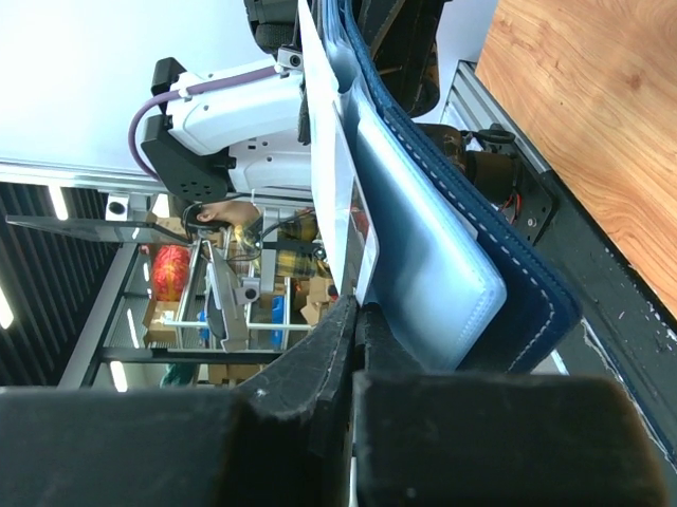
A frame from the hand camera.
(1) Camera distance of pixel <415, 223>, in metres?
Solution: 0.110 metres.
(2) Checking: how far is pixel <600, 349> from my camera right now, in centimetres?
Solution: 38.3 centimetres.
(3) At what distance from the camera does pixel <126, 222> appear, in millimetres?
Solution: 836 millimetres.
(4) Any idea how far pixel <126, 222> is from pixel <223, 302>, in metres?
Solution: 0.229 metres.
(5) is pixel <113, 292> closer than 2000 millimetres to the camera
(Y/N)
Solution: N.
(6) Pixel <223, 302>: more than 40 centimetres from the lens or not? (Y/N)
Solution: Y.
